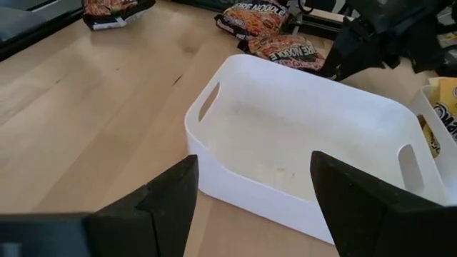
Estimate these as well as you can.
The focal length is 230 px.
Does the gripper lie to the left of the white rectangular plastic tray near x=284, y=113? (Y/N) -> Y.
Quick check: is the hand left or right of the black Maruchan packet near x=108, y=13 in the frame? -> right
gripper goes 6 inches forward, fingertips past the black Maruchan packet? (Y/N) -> N.
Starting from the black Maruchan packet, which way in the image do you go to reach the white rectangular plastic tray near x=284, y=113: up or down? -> down
